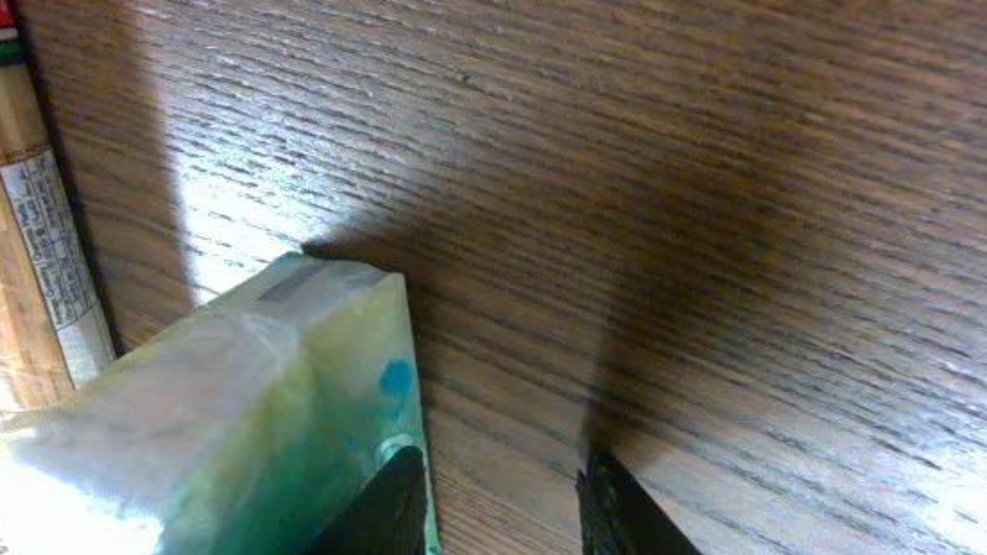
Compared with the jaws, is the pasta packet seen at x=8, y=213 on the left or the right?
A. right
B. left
B.
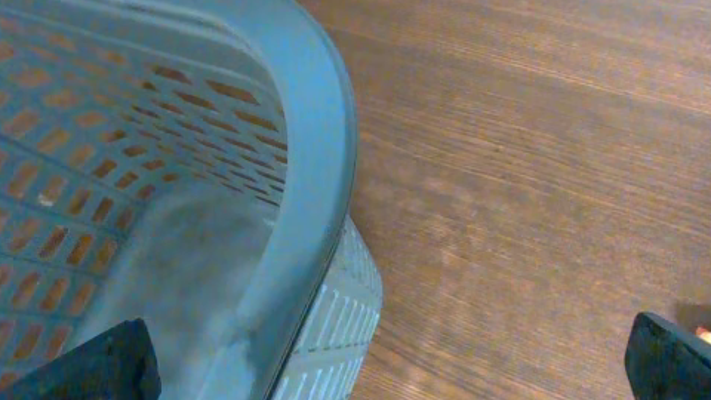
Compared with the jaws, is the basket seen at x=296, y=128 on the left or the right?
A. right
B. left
B.
